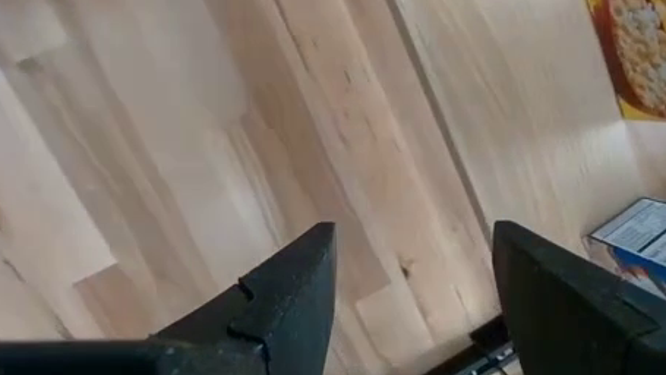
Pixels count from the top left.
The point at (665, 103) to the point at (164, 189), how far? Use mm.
Straight line: 305 mm.
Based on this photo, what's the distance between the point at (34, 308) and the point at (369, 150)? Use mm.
About 255 mm, straight-line.
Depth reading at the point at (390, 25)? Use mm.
348 mm, roughly.
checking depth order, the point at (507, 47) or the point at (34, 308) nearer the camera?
Closer: the point at (507, 47)
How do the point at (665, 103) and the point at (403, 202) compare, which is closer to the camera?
The point at (665, 103) is closer to the camera.
